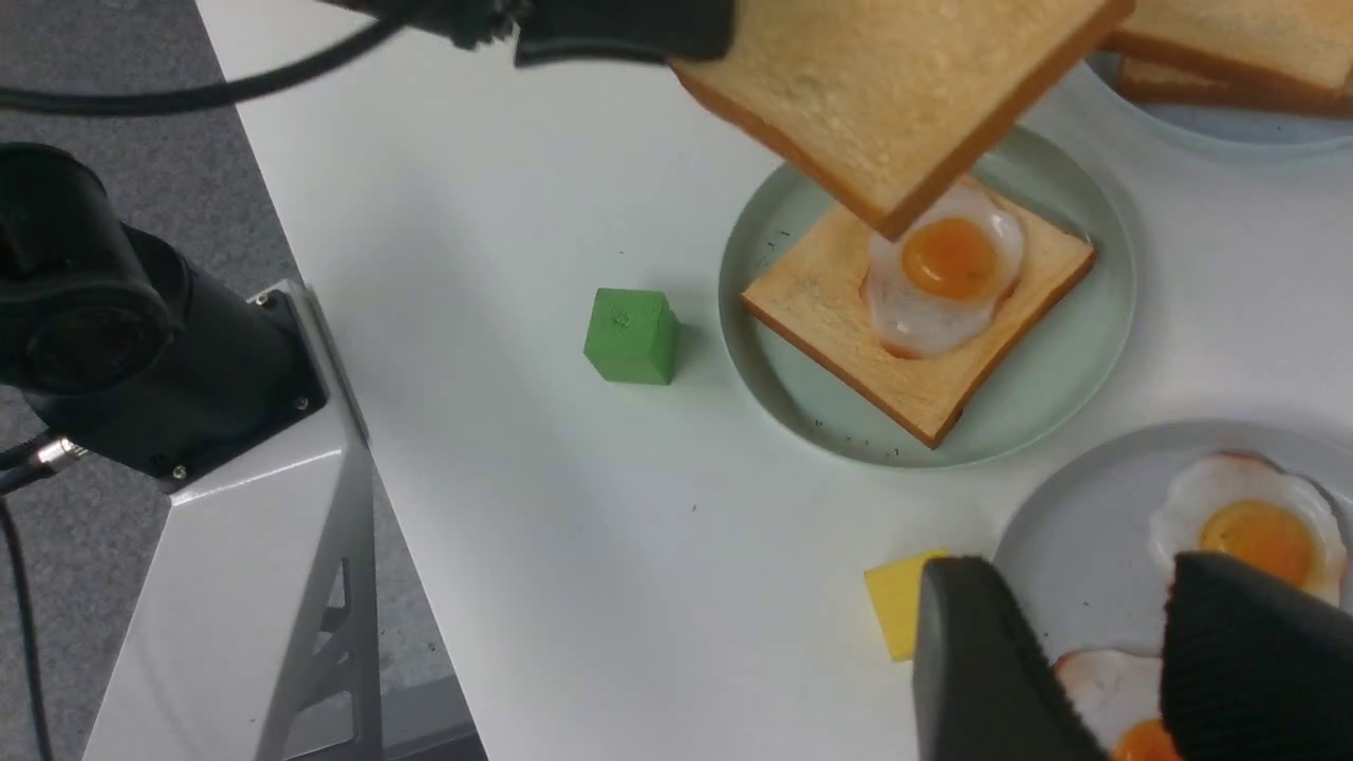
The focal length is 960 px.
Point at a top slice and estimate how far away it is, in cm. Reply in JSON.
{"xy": [875, 86], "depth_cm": 32.6}
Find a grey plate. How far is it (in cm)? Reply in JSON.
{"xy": [1073, 556], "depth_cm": 39.8}
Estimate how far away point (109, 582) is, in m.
1.44
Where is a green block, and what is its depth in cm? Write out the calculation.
Pixel: (631, 331)
Endpoints: (587, 333), (677, 338)
Apparent size = sqrt((677 - 587)^2 + (338 - 333)^2) = 90 px
True size ≈ 4.4 cm
Distance from the camera = focal length * true size / apparent size = 960 * 4.4 / 90 = 46.9 cm
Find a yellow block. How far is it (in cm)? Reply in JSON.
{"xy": [894, 579], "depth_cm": 38.0}
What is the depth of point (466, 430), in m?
0.49
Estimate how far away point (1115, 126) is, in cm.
47.0
